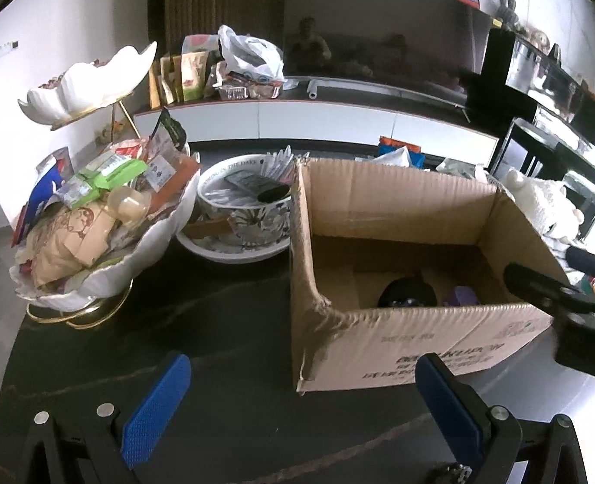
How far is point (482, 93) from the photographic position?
118.5 centimetres

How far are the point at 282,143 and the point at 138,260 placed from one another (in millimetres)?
1177

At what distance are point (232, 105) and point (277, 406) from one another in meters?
1.23

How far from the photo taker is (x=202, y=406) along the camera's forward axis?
0.670 feet

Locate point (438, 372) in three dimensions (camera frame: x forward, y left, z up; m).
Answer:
(0.080, -0.052, -0.046)

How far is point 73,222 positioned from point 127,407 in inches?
8.55

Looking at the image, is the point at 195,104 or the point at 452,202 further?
the point at 195,104

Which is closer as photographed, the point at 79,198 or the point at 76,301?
the point at 76,301

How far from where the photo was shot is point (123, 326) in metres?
0.26

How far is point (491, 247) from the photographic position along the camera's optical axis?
0.24 m

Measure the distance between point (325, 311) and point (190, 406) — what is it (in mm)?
188

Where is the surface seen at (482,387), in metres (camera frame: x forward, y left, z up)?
(0.215, -0.210, -0.156)

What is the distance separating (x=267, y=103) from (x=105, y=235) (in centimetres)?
109.9

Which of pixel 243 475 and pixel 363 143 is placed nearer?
pixel 243 475

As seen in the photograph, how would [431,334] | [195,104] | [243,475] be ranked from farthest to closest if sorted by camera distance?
[195,104], [243,475], [431,334]

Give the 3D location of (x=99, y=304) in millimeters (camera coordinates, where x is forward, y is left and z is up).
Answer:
(226, 214, -59)

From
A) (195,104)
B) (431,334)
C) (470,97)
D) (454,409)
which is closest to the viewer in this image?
(454,409)

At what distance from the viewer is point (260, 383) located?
0.23 meters

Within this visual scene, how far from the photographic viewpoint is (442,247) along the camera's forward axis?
0.27m

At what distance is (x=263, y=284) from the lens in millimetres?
313

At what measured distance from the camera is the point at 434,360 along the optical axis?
8.7 cm

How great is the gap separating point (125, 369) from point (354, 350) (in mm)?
245

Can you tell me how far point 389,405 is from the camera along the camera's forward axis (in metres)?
0.21
